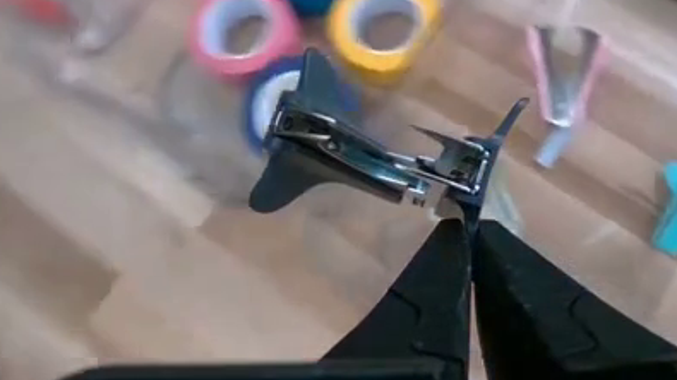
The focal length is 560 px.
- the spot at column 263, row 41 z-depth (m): 0.327
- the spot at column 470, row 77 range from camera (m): 0.324
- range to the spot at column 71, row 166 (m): 0.365
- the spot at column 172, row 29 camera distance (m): 0.372
